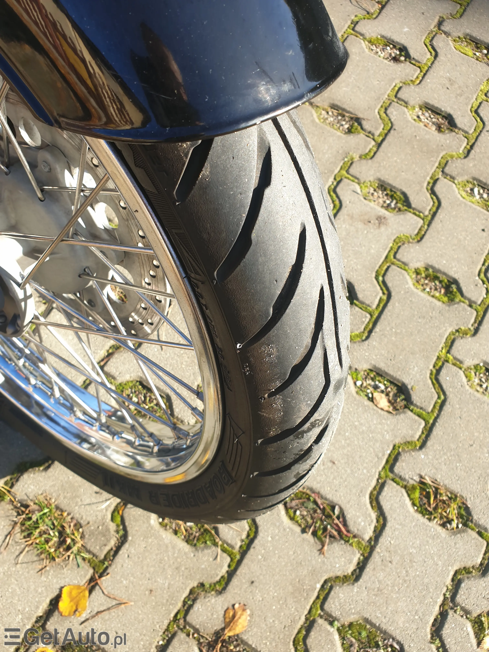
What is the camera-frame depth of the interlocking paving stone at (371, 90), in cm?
96.6
